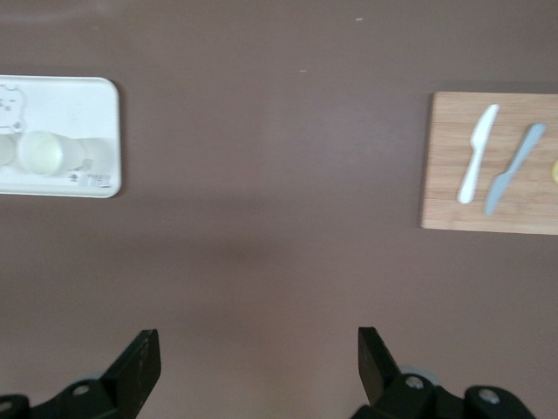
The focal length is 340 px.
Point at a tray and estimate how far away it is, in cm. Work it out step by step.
Location: (107, 122)
Edges: (60, 77), (60, 195)
Span in the image = 195 - 77 = 118 px
Physical span: about 22.3 cm
Distance = focal length * physical span / span in the image = 340 * 22.3 / 118 = 64.3 cm
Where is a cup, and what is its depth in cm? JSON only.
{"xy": [43, 151], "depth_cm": 57.8}
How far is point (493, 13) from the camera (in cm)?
55.6
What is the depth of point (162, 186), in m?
0.640
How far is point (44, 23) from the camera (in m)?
0.613
